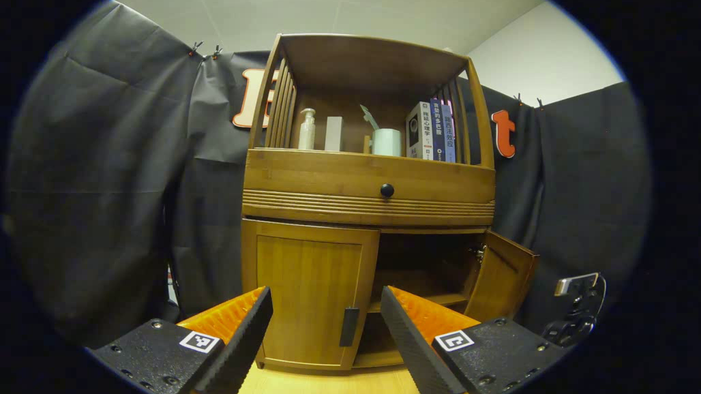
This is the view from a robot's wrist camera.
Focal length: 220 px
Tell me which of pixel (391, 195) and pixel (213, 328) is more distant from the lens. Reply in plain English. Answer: Pixel (391, 195).
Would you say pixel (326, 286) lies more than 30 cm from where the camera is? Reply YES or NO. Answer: YES.
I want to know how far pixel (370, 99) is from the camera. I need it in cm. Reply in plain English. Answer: I'd estimate 68.8 cm.
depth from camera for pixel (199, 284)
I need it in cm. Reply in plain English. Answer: Around 63.8 cm.
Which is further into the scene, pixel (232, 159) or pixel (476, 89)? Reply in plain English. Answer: My answer is pixel (232, 159).
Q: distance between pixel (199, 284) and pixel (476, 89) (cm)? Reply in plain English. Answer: Straight line: 116.7 cm.
